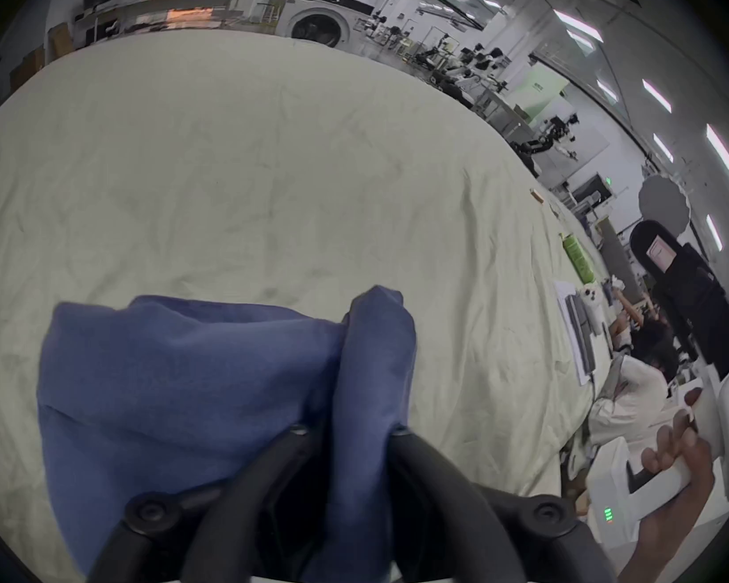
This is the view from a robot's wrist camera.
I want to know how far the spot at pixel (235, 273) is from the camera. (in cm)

About 14.5 centimeters from the camera.

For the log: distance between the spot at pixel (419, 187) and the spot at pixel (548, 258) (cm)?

I get 34.7 centimeters.

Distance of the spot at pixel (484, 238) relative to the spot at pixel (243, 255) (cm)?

It comes to 28.7 centimeters.

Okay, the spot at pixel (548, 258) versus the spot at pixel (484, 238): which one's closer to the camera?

The spot at pixel (484, 238) is closest.

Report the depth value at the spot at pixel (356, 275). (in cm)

Maybe 18.8 centimeters.

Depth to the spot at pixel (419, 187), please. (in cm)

I'd say 28.1 centimeters.

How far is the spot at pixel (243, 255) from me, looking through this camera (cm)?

I'd estimate 15.2 centimeters.

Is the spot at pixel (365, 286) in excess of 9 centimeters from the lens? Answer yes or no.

yes

